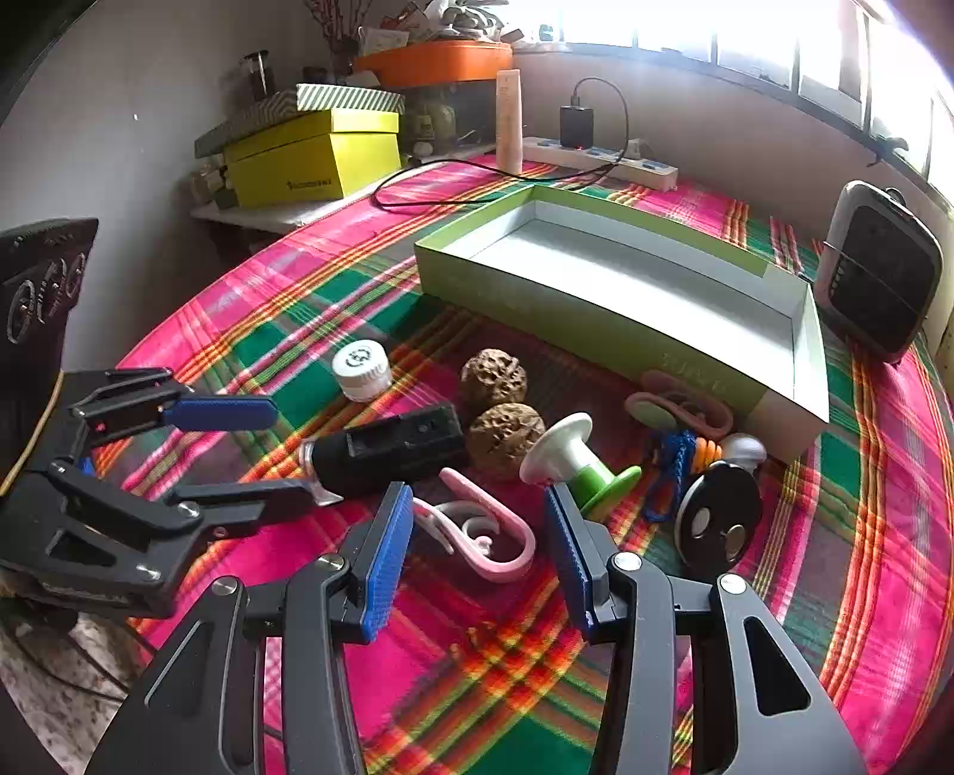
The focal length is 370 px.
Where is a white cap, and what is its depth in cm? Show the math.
Position in the image: (362, 369)
Endpoints: (338, 383), (387, 358)
Apparent size = √((387 − 338)² + (383 − 358)²) = 55 px
True size ≈ 2.6 cm
Depth = focal length × true size / apparent size = 370 × 2.6 / 55 = 17.5 cm
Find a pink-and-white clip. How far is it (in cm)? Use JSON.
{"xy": [485, 512], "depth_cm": 12.3}
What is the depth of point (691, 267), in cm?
23.1
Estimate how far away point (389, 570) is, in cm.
8.5
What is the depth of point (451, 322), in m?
0.209
